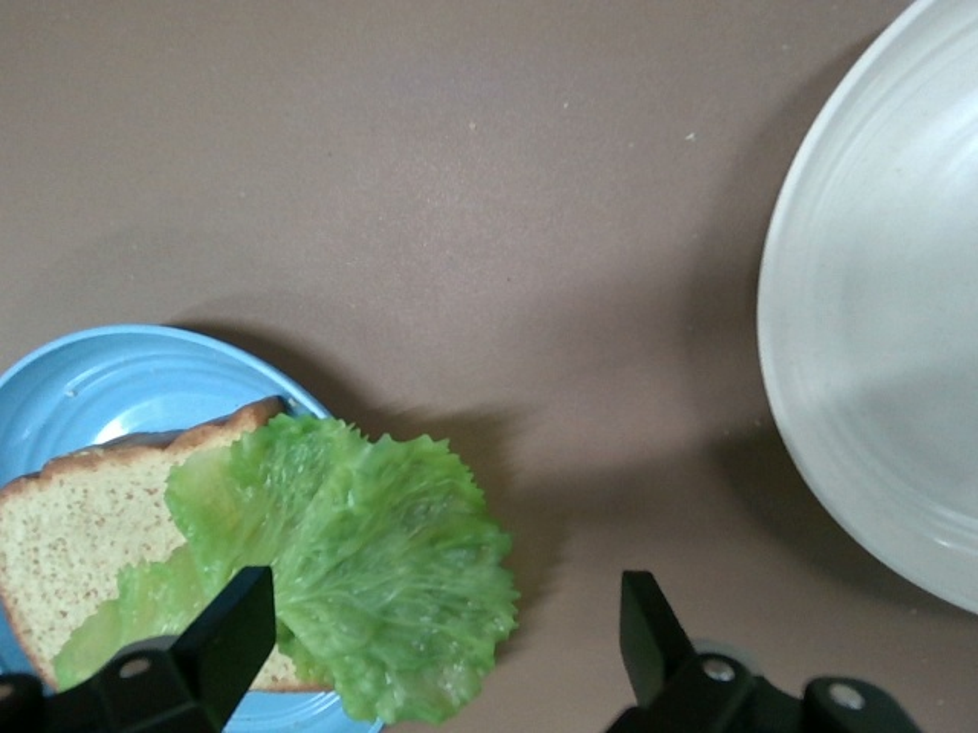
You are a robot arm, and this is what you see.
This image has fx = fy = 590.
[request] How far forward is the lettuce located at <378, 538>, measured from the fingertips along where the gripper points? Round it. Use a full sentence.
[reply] Ignoring sideways offset, the lettuce located at <378, 538> is ahead of the fingertips along the approach axis by 3 cm.
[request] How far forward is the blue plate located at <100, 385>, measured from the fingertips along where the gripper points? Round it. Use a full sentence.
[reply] Ignoring sideways offset, the blue plate located at <100, 385> is ahead of the fingertips along the approach axis by 8 cm.
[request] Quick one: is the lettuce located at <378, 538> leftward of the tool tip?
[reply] yep
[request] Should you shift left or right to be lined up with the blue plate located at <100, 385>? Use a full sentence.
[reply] To grasp the blue plate located at <100, 385>, the jaws have to slide left.
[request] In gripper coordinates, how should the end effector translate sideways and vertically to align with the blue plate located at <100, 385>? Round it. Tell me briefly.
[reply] It's 15 cm to the left and 4 cm up.
